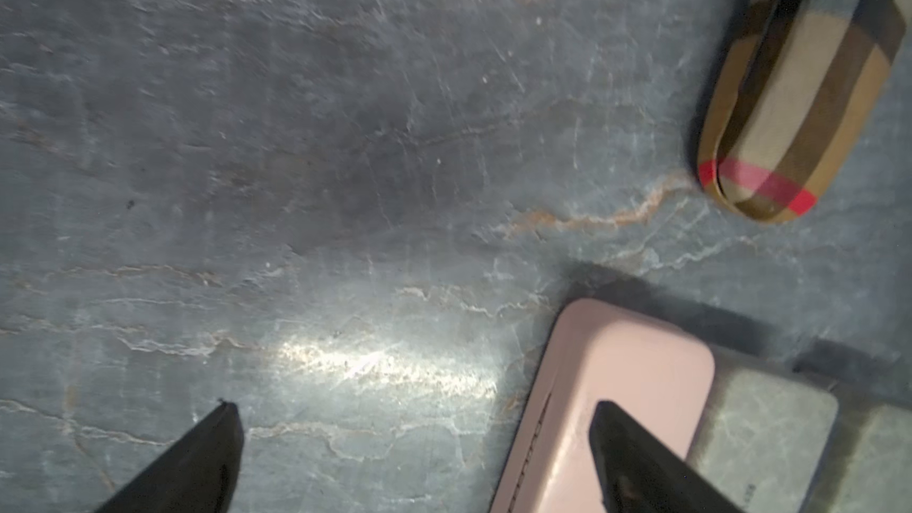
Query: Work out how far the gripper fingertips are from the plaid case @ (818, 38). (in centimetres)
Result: 20.9 centimetres
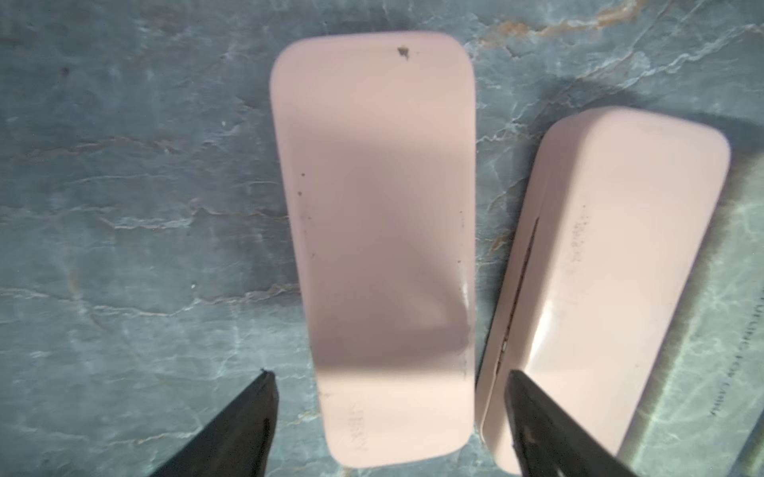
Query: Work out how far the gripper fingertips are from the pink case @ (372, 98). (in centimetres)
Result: 9.3 centimetres
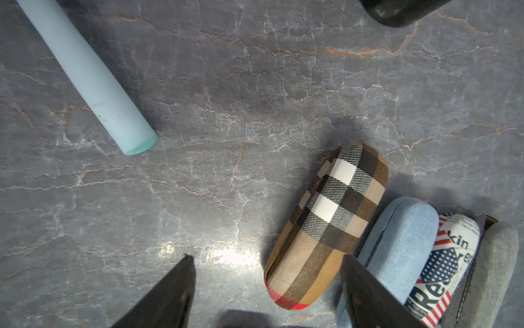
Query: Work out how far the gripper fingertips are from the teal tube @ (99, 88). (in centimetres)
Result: 14.8 centimetres
